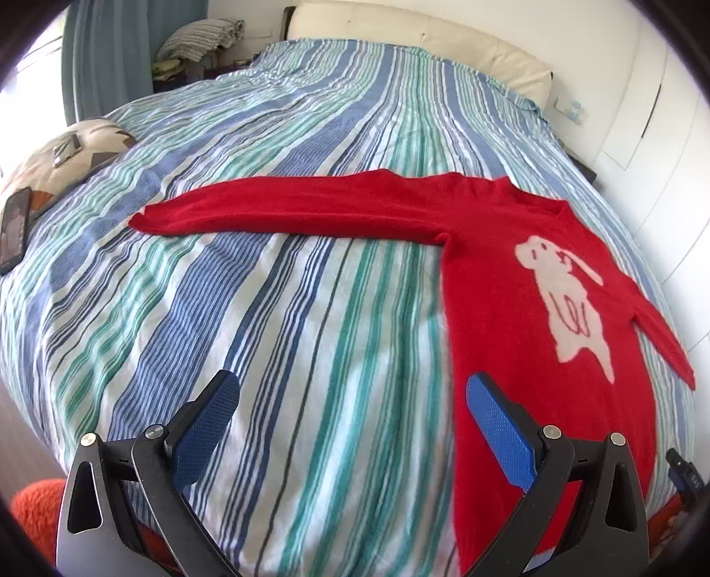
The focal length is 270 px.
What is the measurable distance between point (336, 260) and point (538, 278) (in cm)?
22.3

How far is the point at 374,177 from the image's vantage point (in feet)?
0.97

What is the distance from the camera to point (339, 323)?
0.632ft

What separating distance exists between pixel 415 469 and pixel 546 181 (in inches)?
26.20

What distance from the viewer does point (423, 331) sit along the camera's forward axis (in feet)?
0.66

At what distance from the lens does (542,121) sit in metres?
1.02

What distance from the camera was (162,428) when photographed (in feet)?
0.20

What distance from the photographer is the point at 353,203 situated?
276 mm

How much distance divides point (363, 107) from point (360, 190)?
461mm

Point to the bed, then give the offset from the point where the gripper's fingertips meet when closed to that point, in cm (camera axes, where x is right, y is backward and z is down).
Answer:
[275,310], offset (-5.3, -5.9, -2.3)

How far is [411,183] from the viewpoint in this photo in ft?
1.03

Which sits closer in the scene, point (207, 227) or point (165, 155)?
point (207, 227)

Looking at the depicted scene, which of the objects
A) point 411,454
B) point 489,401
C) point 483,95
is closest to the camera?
point 489,401

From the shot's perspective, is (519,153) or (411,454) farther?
(519,153)

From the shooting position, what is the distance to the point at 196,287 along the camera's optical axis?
7.43 inches

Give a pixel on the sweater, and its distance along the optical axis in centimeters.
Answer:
[510, 310], 21.5 centimeters

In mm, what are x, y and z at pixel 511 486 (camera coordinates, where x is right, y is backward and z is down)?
(108, -126, 129)

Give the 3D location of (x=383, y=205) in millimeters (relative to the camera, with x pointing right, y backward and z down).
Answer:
(35, -279, -94)

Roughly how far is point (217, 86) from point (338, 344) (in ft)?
3.59
